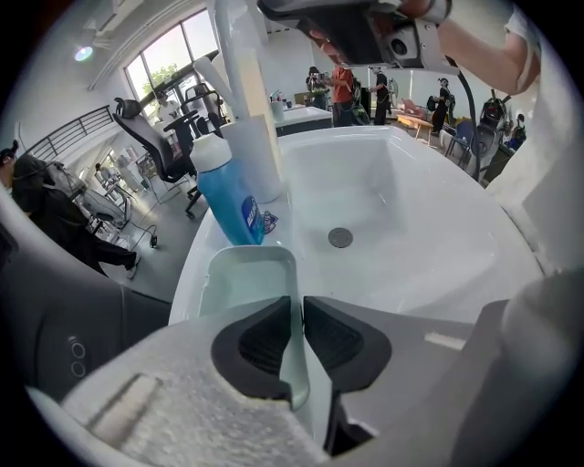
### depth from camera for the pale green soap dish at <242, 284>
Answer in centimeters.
12.0 centimeters

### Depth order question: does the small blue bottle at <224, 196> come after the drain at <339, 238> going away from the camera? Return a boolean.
False

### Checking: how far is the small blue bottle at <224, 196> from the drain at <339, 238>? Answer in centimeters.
29.2 centimeters

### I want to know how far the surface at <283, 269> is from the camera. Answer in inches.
5.1 inches

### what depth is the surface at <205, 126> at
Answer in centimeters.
138.6 centimeters

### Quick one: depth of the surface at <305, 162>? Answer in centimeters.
36.0 centimeters

